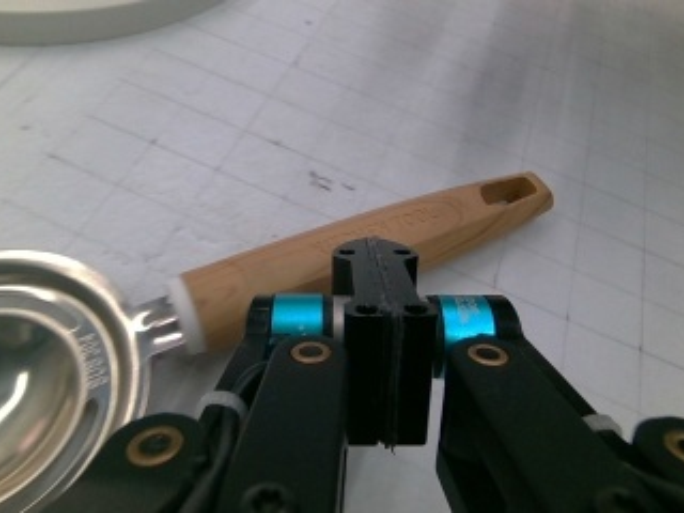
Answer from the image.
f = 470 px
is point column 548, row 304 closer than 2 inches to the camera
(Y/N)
N.
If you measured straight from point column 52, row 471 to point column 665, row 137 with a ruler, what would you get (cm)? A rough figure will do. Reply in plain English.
Between point column 52, row 471 and point column 665, row 137, the distance is 24 centimetres.
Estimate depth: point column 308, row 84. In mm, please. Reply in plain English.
Point column 308, row 84 has a depth from the camera of 175 millimetres.
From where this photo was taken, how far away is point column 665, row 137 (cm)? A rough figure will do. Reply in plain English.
In this image, the depth of point column 665, row 137 is roughly 20 centimetres.
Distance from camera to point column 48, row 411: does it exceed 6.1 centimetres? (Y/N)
Y.
